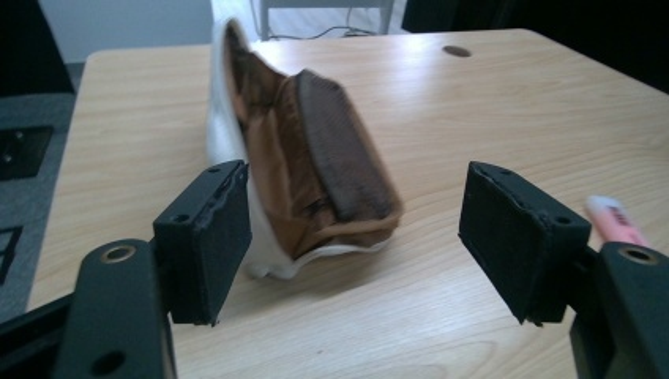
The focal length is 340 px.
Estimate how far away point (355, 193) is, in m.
0.23
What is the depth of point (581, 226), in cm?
7.1
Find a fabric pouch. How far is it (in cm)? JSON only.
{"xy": [286, 125], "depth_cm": 30.0}
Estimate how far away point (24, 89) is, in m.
1.47
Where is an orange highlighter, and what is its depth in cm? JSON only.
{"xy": [616, 228], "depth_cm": 28.2}
